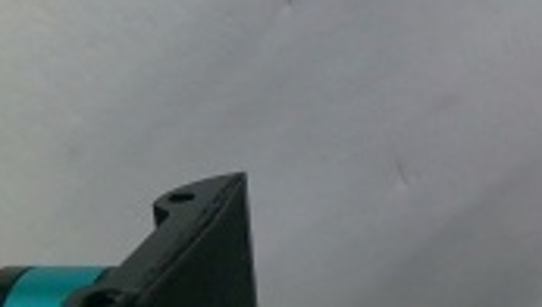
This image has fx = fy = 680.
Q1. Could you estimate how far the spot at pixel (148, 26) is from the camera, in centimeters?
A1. approx. 15.6 cm

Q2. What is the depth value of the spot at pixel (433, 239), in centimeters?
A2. approx. 14.4 cm

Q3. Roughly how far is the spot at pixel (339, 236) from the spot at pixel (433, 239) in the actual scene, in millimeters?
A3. approx. 21 mm

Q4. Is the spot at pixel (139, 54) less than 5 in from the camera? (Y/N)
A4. N

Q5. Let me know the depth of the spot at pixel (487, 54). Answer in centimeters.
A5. approx. 13.9 cm

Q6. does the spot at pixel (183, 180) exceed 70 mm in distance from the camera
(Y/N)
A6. Y

